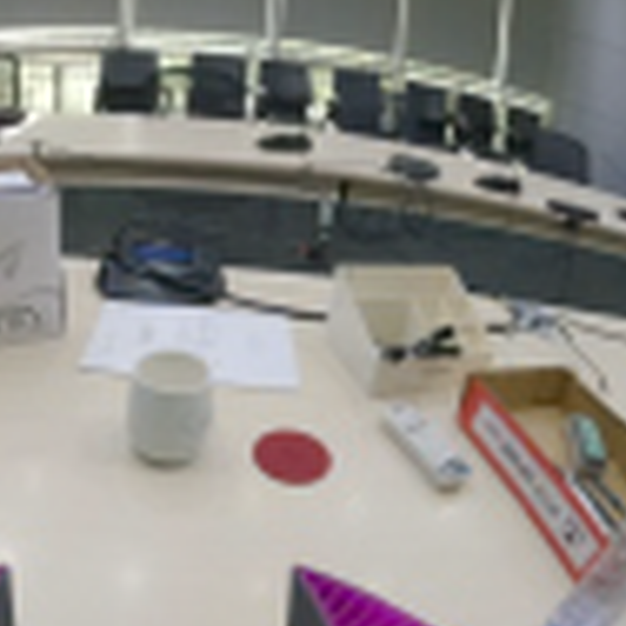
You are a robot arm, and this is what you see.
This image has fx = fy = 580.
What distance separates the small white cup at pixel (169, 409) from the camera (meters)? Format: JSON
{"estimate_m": 0.553}
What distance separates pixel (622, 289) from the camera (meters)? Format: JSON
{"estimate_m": 3.140}
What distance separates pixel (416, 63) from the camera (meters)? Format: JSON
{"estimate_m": 5.693}
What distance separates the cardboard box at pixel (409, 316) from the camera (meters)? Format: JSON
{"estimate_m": 0.877}
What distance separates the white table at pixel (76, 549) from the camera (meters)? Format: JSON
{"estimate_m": 0.463}
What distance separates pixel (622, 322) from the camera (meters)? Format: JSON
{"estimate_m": 1.280}
